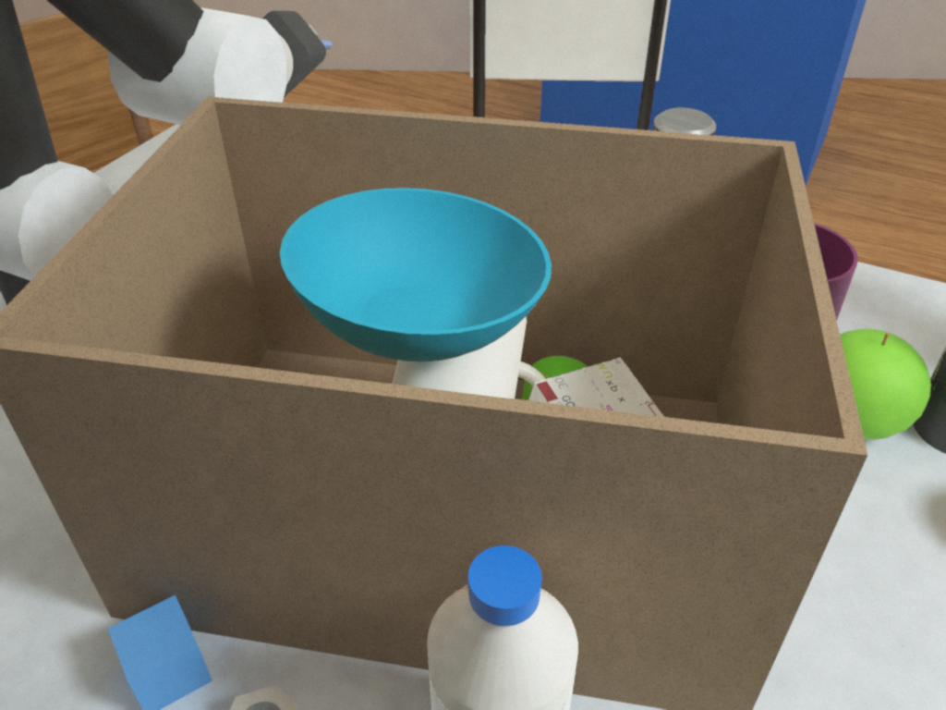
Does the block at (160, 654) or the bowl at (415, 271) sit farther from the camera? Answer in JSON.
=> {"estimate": "bowl"}
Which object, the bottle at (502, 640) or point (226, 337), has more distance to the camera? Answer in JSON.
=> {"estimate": "point (226, 337)"}
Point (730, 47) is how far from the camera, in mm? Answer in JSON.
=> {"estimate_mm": 2489}
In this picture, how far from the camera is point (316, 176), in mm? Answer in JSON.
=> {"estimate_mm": 584}
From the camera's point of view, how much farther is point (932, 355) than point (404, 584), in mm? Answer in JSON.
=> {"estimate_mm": 262}
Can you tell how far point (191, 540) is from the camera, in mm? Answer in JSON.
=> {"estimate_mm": 446}
